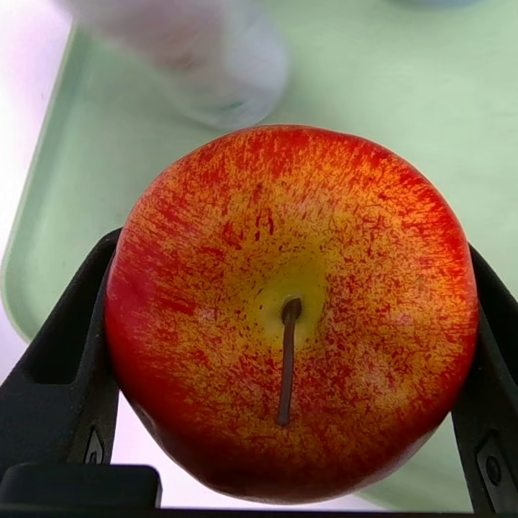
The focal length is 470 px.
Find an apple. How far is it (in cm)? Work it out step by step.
Pixel: (292, 309)
Opposite edges: (104, 314), (478, 314)
Apparent size = 478 − 104 = 374 px
True size ≈ 7.1 cm
Depth = focal length × true size / apparent size = 470 × 7.1 / 374 = 8.9 cm
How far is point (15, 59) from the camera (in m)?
0.225
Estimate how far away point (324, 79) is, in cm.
19.9
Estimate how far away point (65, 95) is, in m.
0.219
